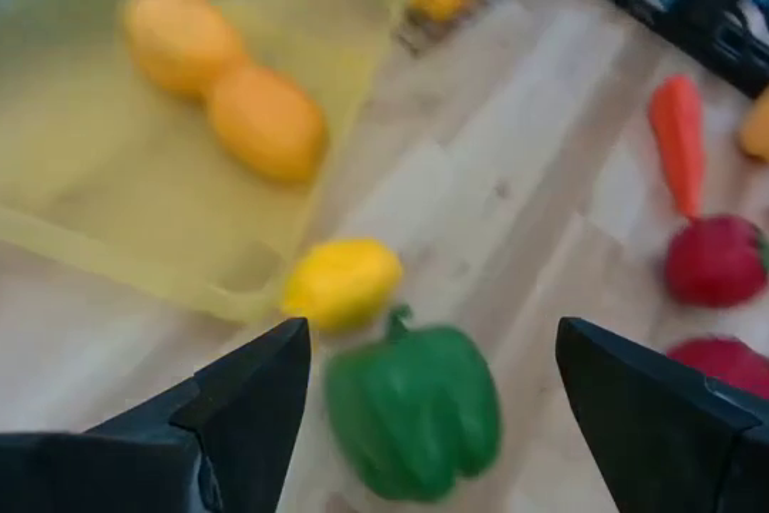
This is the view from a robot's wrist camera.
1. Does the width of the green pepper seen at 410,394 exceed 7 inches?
no
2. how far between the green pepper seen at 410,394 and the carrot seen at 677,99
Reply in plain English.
The distance of the green pepper seen at 410,394 from the carrot seen at 677,99 is about 15.0 inches.
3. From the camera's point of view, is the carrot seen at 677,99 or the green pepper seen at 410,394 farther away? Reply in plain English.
Between the green pepper seen at 410,394 and the carrot seen at 677,99, the one lying at greater depth is the carrot.
